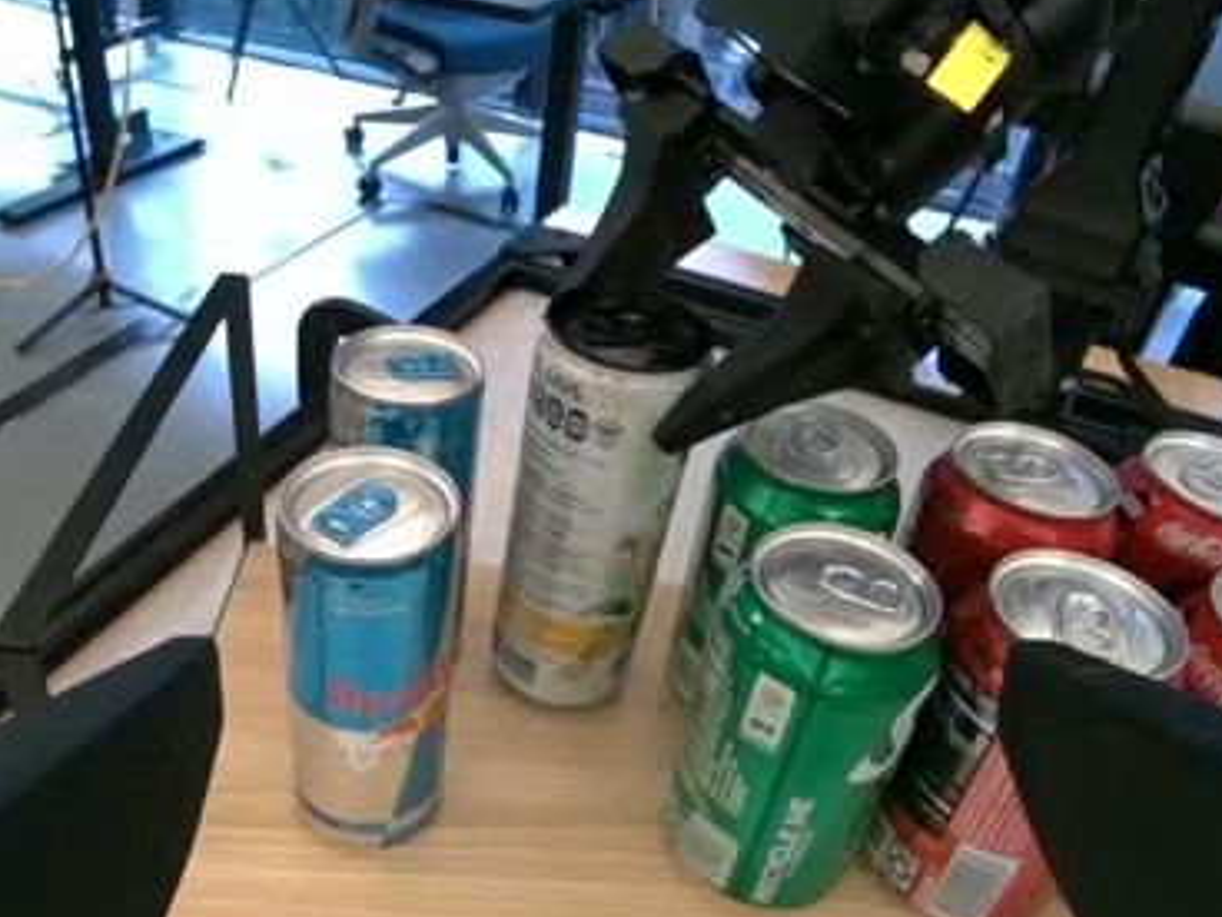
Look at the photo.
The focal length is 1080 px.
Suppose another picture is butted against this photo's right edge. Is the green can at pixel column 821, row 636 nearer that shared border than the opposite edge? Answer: yes
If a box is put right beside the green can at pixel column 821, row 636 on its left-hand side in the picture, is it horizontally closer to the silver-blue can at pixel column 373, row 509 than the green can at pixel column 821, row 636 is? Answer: yes
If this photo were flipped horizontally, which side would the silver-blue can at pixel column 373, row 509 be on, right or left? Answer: right
